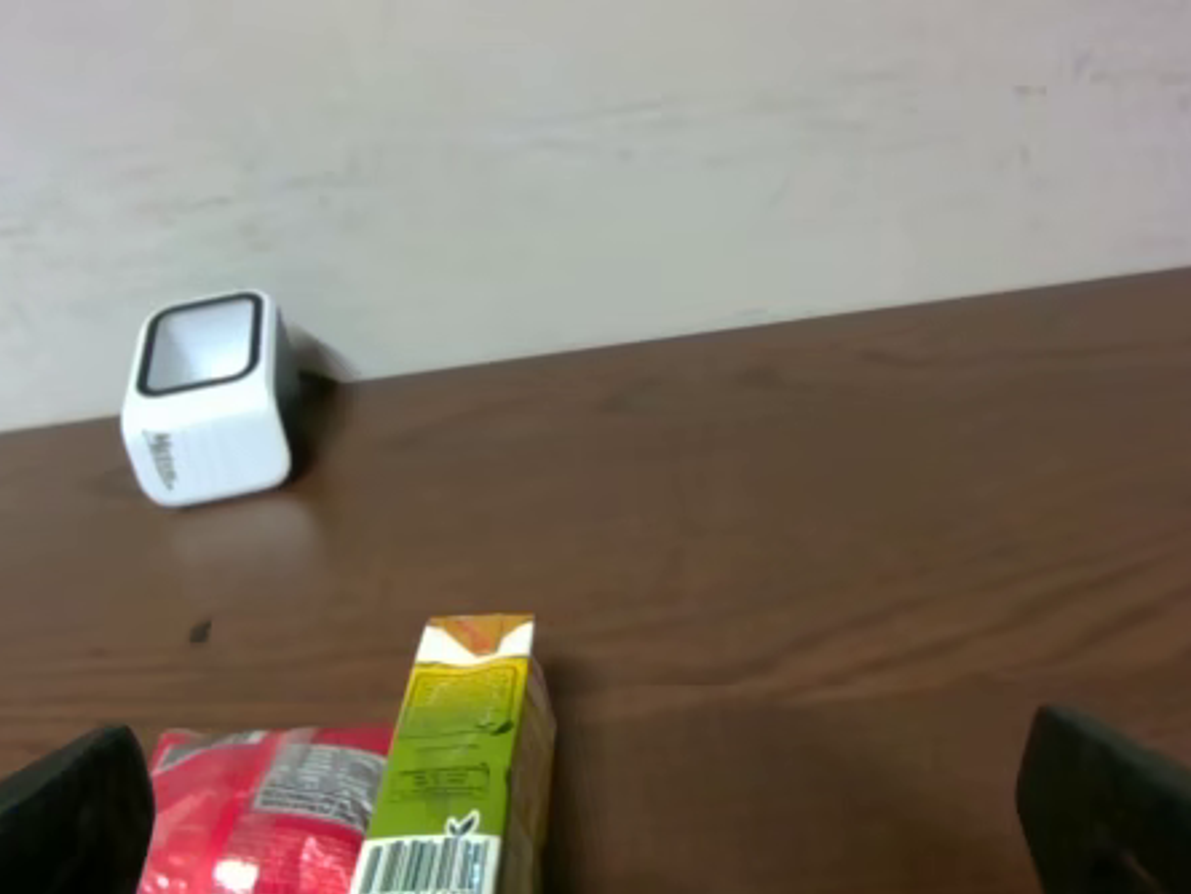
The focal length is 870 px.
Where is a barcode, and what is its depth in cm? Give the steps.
Position in the image: (424, 871)
Opposite edges: (356, 872), (495, 868)
Apparent span = sqrt((495 - 356)^2 + (872 - 868)^2) = 139 px
True span ≈ 3.6 cm
Distance from the camera = focal length * true span / apparent span = 870 * 3.6 / 139 = 22.5 cm
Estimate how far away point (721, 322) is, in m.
0.607
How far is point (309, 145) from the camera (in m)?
0.549
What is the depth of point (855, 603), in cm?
35.5
